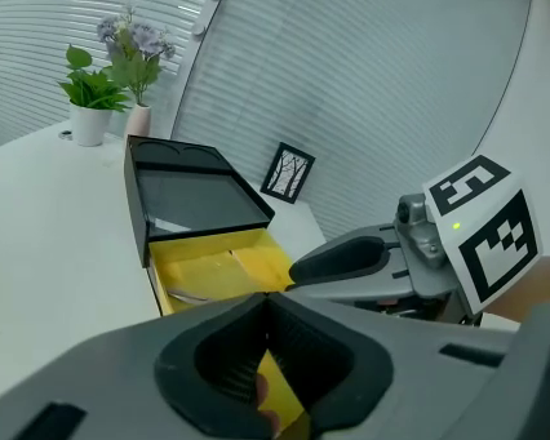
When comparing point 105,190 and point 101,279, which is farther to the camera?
point 105,190

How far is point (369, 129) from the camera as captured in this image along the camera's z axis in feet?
1.741

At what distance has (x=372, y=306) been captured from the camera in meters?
0.128

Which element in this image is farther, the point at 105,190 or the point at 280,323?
the point at 105,190

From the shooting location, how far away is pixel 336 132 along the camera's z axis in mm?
527

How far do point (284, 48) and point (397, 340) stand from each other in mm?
568

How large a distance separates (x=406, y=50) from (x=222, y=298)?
76.5 cm

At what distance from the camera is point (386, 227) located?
0.594ft

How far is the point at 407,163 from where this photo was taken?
0.614m

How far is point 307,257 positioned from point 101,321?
0.730 ft

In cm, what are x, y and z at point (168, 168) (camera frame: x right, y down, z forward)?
(-18.1, -8.6, 29.6)

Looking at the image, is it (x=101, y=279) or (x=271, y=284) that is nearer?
(x=101, y=279)

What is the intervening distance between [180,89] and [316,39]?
14.77 inches

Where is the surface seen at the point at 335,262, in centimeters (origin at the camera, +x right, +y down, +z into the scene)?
(5.9, 4.3, 18.9)

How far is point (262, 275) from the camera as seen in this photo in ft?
1.034

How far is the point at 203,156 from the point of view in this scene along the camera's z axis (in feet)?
1.238

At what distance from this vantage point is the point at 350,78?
1.437 ft
